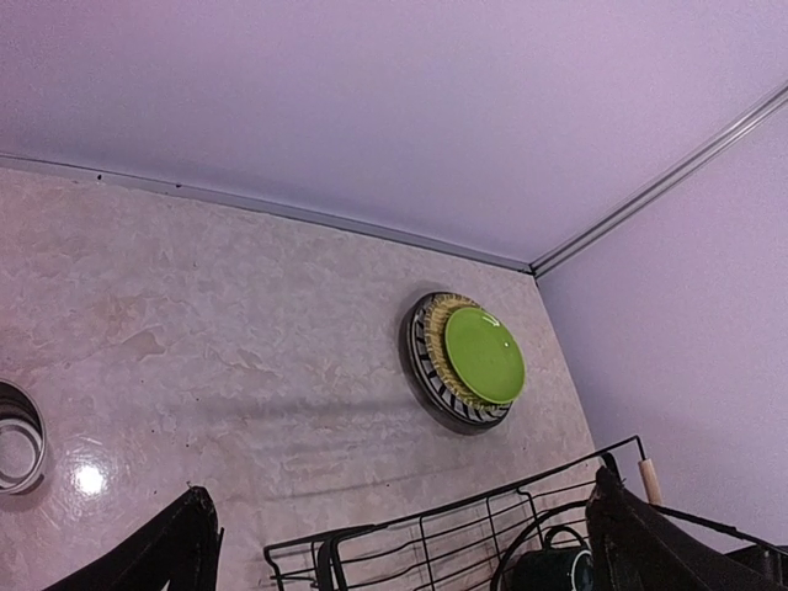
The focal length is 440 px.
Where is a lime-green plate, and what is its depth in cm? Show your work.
Location: (485, 356)
Edge pixels: (456, 312), (513, 398)
Span in the image = √((513 − 456)² + (398 − 312)²) = 103 px
Physical span ≈ 14.8 cm
Distance from the camera = focal length × physical span / span in the image = 440 × 14.8 / 103 = 63.2 cm
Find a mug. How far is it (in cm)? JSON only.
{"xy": [564, 566], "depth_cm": 41.3}
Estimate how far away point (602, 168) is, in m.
0.699
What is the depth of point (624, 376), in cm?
81.6
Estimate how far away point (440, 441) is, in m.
0.537
